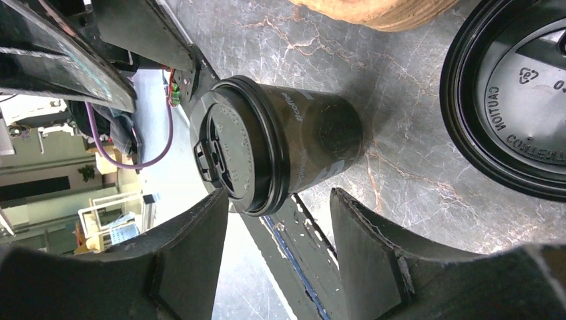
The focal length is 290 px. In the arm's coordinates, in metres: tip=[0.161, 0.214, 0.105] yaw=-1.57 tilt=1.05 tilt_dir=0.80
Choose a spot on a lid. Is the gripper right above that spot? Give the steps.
Lid: at (504, 71)
Where the gripper would land: (287, 190)
Gap right in the image: about 0.069 m
Gap up in the image: about 0.060 m
Image right, in the arm's axes = (cos(yaw), sin(yaw)) = (cos(-1.57), sin(-1.57)) = (0.001, -1.000)
Image up, in the arm's axes = (-sin(yaw), cos(yaw)) = (1.000, 0.001)
Move = gap right * image right + gap up * image up = 0.069 * (0.001, -1.000) + 0.060 * (1.000, 0.001) = (0.060, -0.069) m
New position = tip + move = (0.161, 0.214) + (0.060, -0.069) = (0.221, 0.145) m
Distance to move = sqrt(0.060^2 + (-0.069)^2) = 0.091 m
Lined up (within 0.02 m)? 0.091 >= 0.02, so no
